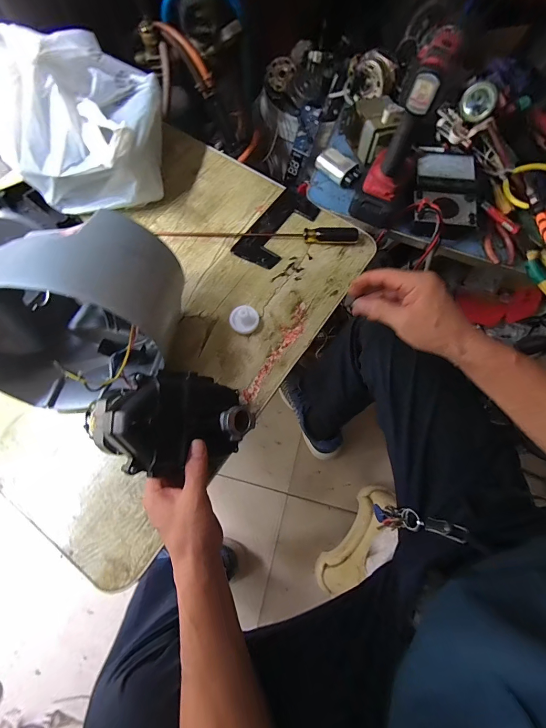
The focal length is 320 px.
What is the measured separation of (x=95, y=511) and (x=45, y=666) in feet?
2.191

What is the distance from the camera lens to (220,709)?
0.300 m

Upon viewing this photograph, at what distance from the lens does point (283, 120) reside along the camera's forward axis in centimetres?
86.3

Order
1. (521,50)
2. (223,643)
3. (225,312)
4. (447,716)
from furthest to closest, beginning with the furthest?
(521,50) > (225,312) > (223,643) > (447,716)

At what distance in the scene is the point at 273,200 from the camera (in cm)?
61.2

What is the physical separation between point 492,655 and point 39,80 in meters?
0.828

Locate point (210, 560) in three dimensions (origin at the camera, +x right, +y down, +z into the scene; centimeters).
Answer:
(-6.7, 20.9, 34.6)

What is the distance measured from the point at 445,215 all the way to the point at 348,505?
730mm

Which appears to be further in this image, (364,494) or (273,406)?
(273,406)

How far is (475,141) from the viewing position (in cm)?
64.2

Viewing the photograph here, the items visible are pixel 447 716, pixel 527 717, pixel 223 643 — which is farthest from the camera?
pixel 223 643

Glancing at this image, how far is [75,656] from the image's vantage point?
75.9 centimetres

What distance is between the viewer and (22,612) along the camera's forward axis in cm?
78.9

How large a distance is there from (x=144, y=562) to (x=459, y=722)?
0.351m

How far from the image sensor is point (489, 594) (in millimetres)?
291

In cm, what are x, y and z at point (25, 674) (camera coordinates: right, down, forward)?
(-56.7, 71.0, 74.4)

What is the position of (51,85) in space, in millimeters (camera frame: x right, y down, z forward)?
(-318, -399, 465)

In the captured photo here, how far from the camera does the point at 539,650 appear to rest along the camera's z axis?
0.746ft

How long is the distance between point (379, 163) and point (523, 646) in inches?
24.03

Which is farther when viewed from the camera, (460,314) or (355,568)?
(355,568)

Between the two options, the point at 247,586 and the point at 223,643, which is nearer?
the point at 223,643

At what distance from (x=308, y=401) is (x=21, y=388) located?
57.7 cm

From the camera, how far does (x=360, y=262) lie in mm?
568
